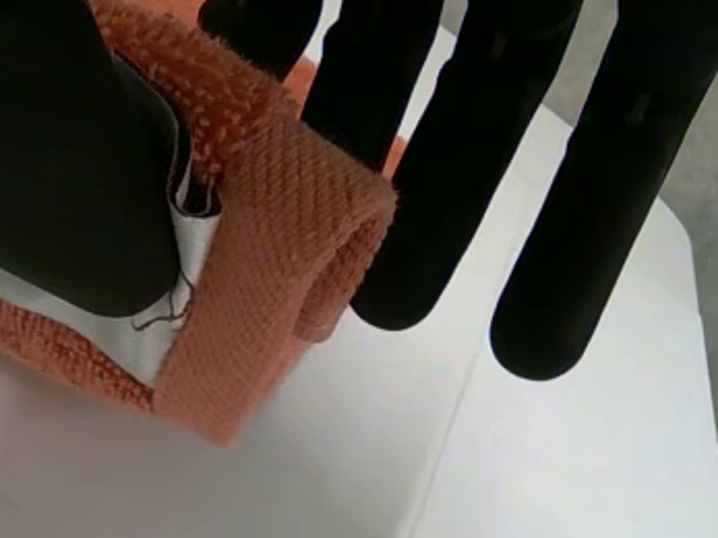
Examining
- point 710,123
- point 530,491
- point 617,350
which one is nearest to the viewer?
point 530,491

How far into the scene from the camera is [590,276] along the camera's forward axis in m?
0.12

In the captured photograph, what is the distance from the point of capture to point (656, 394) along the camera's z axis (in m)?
0.38

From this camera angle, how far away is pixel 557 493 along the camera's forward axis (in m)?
0.28

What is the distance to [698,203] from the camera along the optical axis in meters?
0.66

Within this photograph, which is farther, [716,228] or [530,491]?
[716,228]

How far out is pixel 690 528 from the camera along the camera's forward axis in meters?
0.31

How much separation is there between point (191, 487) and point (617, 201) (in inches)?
4.71

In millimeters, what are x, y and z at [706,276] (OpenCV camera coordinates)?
(279, 7, 685)

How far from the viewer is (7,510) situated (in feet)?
0.52

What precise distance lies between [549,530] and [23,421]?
167 mm

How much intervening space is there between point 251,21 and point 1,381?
101 millimetres

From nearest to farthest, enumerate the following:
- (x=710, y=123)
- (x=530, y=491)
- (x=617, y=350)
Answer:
(x=530, y=491), (x=617, y=350), (x=710, y=123)

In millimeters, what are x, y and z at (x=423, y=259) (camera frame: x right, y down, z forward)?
(10, -1, 138)

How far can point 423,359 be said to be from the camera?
28.4 centimetres

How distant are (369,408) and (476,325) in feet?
0.29

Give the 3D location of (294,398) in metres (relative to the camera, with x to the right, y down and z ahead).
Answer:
(-0.018, 0.037, 0.232)

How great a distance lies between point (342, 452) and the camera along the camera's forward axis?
0.747 feet

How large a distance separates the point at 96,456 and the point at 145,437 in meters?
0.01

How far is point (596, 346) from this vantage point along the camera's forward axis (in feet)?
1.23

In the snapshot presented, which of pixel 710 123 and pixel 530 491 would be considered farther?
pixel 710 123

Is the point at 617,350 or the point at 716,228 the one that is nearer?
the point at 617,350

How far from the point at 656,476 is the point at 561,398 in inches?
1.93
